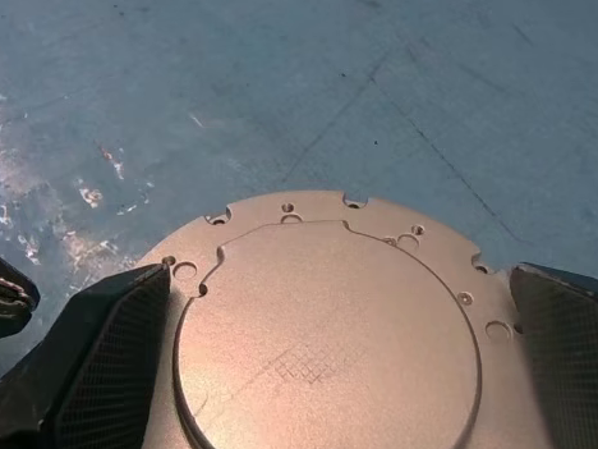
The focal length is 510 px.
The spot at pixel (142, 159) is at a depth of 181 mm.
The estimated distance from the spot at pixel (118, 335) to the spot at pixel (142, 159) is 117 mm.
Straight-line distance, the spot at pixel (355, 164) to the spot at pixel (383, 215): 72 mm.
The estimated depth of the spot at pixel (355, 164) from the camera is 185 mm.
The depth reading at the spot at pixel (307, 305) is 95 mm.
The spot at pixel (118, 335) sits 75 mm from the camera.
